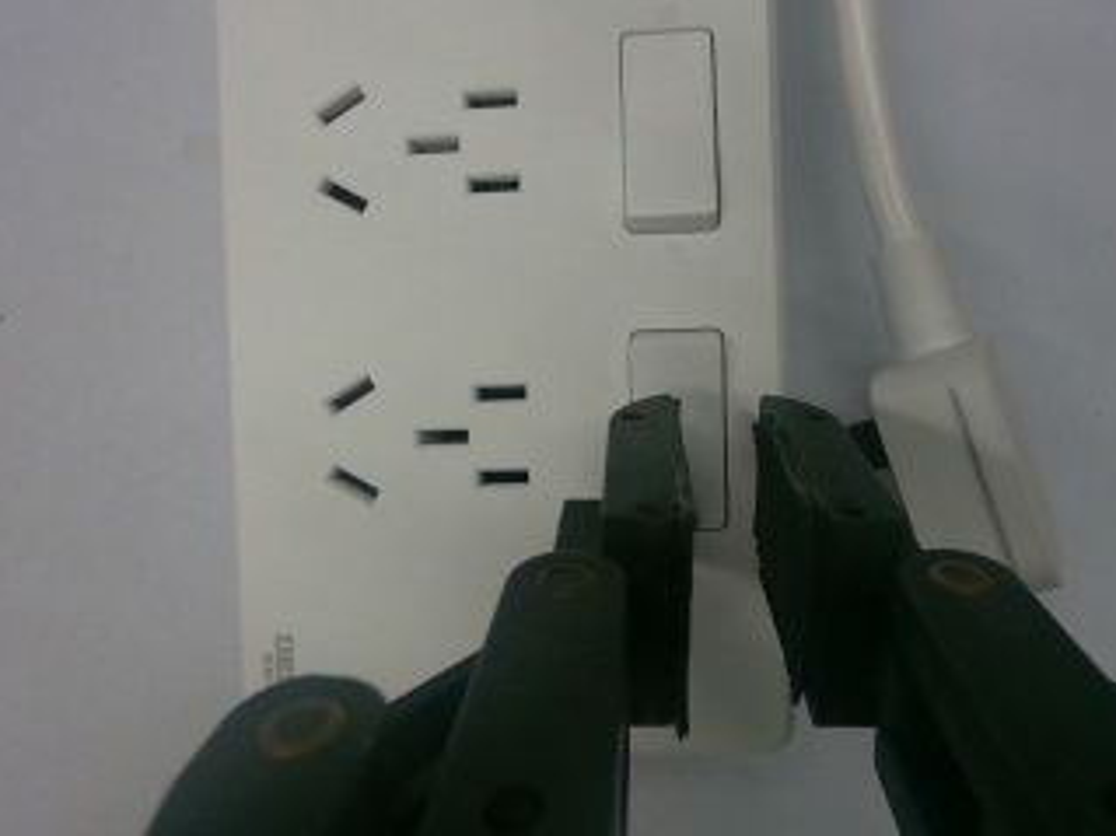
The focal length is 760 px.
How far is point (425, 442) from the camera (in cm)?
11.6
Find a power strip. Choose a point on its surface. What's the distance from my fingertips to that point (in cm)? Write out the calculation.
Where the fingertips would meet: pixel (709, 474), depth ~ 11.2 cm
Power strip: pixel (505, 159), depth ~ 11.4 cm
Forward = object depth - fingertip depth = 11.4 - 11.2 = 0.2 cm
Right of the fingertips ~ -3.0 cm
Down from the fingertips ~ -4.7 cm
Total distance = sqrt(forward**2 + right**2 + down**2) = sqrt(0.2**2 + (-3.0)**2 + (-4.7)**2) = 5.6 cm
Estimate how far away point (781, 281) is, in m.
0.113
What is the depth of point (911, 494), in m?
0.107
